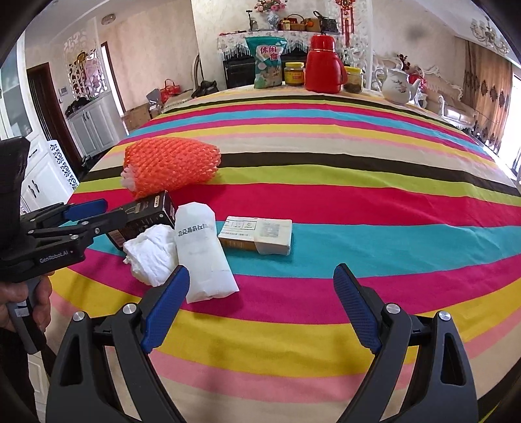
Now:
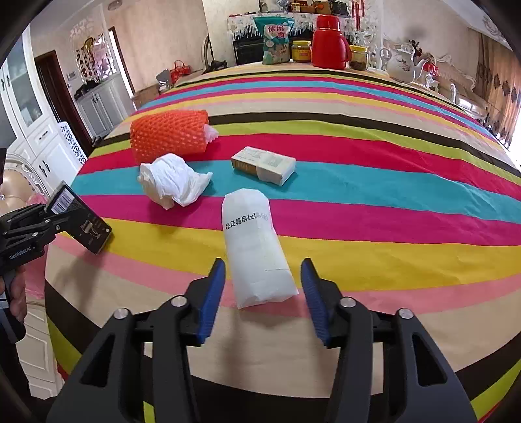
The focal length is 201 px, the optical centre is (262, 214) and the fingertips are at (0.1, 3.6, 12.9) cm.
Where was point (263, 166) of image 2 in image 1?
[263, 240]
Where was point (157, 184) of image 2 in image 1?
[148, 275]
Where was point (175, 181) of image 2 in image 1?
[168, 266]
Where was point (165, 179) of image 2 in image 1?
[157, 267]
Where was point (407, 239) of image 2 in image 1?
[416, 309]
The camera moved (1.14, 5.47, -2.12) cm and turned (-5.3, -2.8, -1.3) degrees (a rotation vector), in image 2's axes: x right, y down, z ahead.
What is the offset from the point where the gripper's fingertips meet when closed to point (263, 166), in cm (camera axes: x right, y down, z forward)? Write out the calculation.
Match in image 1: (263, 240)
Lens distortion: small
Without the rotation = (263, 240) rotated by (5.3, 2.8, 1.3) degrees = (272, 221)
Disparity in y = 221 - 166 = 55 px
Pixels from centre = 221 - 214 = 7 px
Depth = (focal length * move down - pixels from centre * move ahead) / disparity = (201 * 5.47 - 7 * (-2.12)) / 55 = (1099.47 - (-14.84)) / 55 = 1114.31 / 55 = 20.3 cm
Right of the camera = (x - centre x) * depth / focal length = (263 - 262) * 20.3 / 201 = 0.1 cm
Down from the camera = (y - centre y) * depth / focal length = (166 - 214) * 20.3 / 201 = -4.8 cm
Offset = (right, down, depth) - fingertips = (0.1, -4.8, 20.3) - (0.1, 3.6, 12.9) = (0.0, -8.4, 7.4) cm
If I closed now, would that point be between the fingertips? no
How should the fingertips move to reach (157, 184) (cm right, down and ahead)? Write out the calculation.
Match in image 1: (148, 275)
Lens distortion: too large to triangulate
Depth by eye: about 16.3 cm
Right of the camera: about -9.5 cm
Down from the camera: about -2.8 cm
Offset = (right, down, depth) - fingertips = (-9.5, -2.8, 16.3) - (0.1, 3.6, 12.9) = (-9.6, -6.4, 3.4) cm
If I closed now, would that point be between the fingertips? no
